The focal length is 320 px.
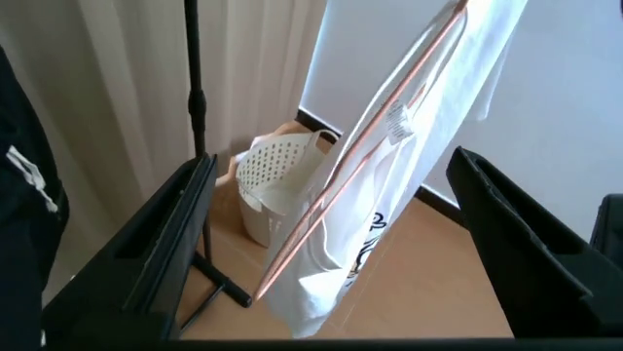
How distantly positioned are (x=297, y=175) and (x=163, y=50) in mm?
746

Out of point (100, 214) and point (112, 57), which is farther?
point (100, 214)

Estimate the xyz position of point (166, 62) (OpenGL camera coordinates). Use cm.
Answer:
(-40.0, 32.2, -89.3)

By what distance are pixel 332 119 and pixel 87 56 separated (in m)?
1.16

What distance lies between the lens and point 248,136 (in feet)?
4.88

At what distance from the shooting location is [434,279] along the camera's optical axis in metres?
1.35

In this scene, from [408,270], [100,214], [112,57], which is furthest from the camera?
[408,270]

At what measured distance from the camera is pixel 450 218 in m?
1.59

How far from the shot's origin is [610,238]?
0.41m

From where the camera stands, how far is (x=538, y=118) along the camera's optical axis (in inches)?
45.46

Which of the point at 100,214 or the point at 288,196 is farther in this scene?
the point at 288,196

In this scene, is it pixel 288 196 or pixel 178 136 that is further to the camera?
pixel 288 196

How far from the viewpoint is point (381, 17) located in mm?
1243

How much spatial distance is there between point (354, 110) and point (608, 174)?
101.9 centimetres

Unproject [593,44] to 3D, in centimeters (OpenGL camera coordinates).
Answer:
(89.1, 41.0, -97.1)

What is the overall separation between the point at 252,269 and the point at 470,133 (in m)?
1.06

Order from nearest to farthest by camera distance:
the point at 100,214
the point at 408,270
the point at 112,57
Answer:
the point at 112,57, the point at 100,214, the point at 408,270

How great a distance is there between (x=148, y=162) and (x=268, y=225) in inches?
18.37

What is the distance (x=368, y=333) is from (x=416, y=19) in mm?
1185

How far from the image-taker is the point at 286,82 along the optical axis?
1.49 metres

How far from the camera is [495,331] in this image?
124.6 cm

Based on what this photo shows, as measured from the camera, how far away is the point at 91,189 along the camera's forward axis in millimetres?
946

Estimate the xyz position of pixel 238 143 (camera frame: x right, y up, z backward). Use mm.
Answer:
(-315, 148, -1446)
